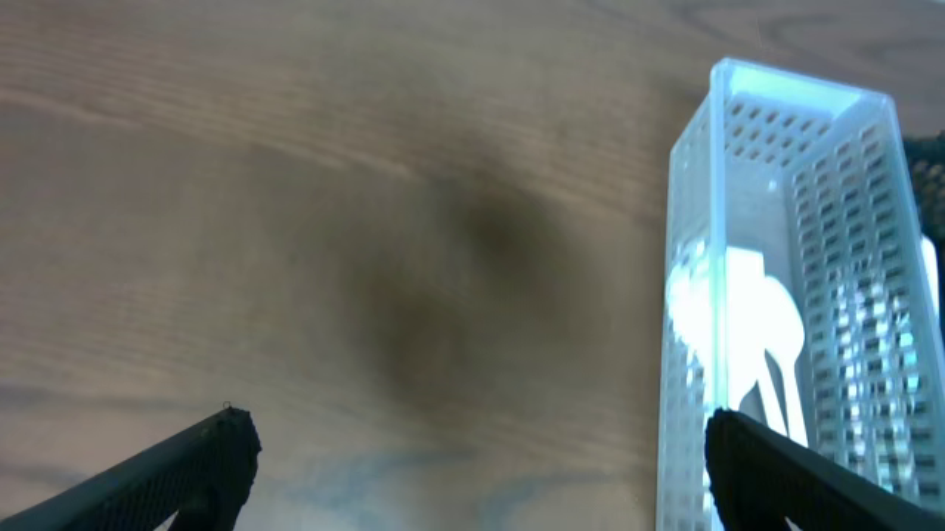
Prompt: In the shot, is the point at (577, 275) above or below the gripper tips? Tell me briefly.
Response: The point at (577, 275) appears above the gripper tips in the shot.

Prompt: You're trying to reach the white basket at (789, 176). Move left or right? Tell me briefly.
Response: Right, no doubt.

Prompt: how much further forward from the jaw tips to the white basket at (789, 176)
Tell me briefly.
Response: Around 32cm to go.

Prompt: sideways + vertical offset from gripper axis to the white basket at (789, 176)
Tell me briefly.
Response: Move the gripper 26cm to the right and 3cm down.

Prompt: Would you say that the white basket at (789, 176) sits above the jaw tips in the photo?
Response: Yes.

